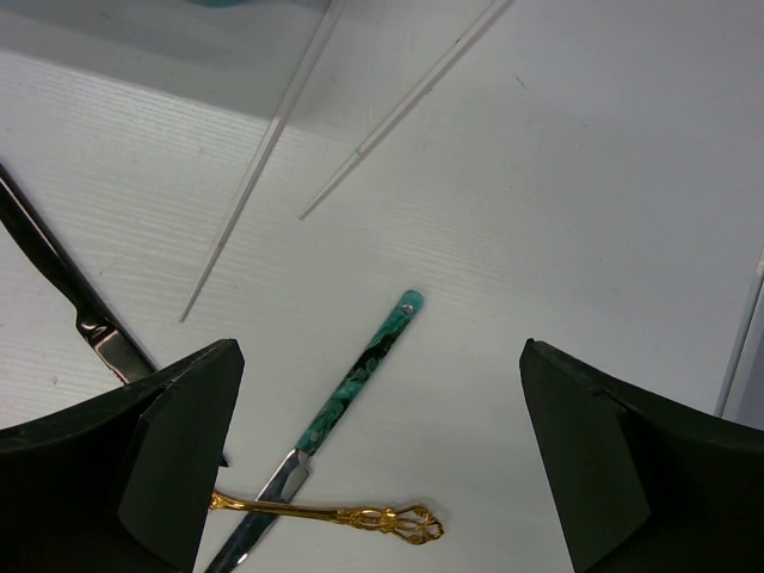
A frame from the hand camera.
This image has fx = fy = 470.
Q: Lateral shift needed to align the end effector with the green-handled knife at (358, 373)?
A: About 1.2 cm left.
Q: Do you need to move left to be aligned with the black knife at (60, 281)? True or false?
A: true
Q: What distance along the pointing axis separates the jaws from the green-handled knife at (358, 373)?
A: 5.9 cm forward.
